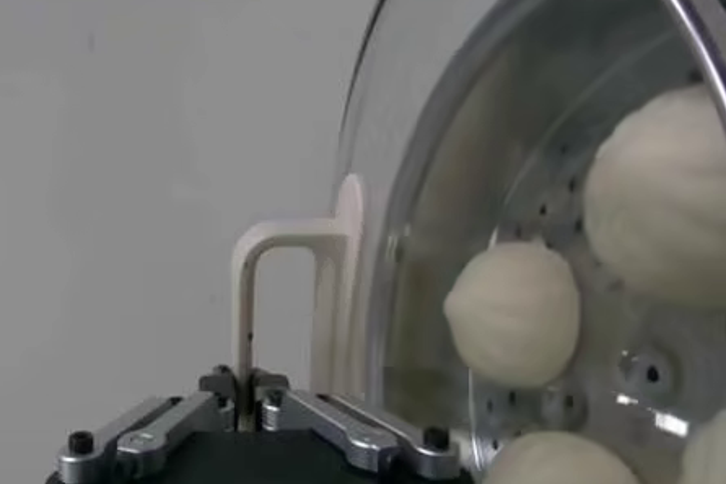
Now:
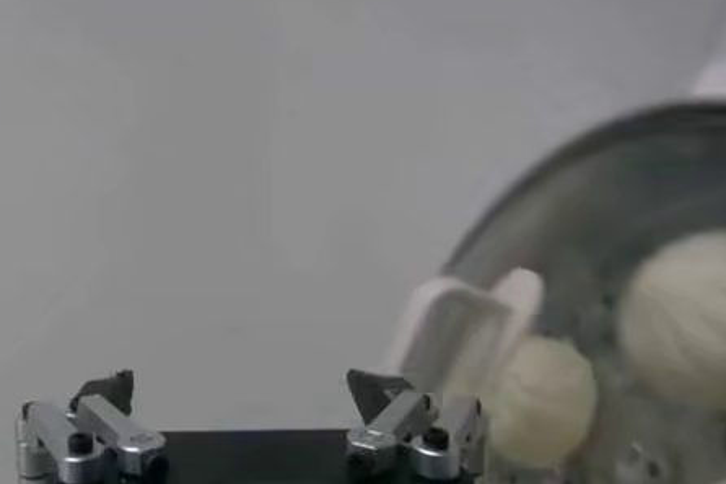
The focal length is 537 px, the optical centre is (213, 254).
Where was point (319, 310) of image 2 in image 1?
[299, 258]
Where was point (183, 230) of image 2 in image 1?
[135, 212]
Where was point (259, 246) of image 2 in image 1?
[219, 208]
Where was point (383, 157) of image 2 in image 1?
[327, 79]
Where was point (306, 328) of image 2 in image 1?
[290, 279]
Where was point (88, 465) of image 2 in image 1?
on the gripper
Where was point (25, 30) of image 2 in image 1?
out of view
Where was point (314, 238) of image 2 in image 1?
[275, 185]
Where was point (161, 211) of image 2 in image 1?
[107, 197]
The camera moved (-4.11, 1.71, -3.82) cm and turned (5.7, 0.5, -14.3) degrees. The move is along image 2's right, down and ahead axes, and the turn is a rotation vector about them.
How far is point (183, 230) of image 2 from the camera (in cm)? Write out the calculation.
Match in image 1: (135, 212)
Lens distortion: small
Without the rotation = (135, 212) rotated by (-5.7, -0.5, 14.3) degrees = (137, 246)
Disparity in x = 137 - 183 = -46 px
Pixels from centre = 137 - 213 = -76 px
Depth = (focal length · move right - pixels from centre · move ahead) / disparity = (537 · (-4.11) - (-76) · (-3.82)) / (-46) = (-2207.07 - 290.32) / (-46) = -2497.39 / (-46) = 54.3 cm
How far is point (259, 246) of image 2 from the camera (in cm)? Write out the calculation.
Match in image 1: (219, 208)
Lens distortion: small
Without the rotation = (219, 208) rotated by (-5.7, -0.5, 14.3) degrees = (219, 263)
Disparity in x = 219 - 259 = -40 px
Pixels from centre = 219 - 213 = 6 px
Depth = (focal length · move right - pixels from centre · move ahead) / disparity = (537 · (-4.11) - 6 · (-3.82)) / (-40) = (-2207.07 - (-22.92)) / (-40) = -2184.15 / (-40) = 54.6 cm
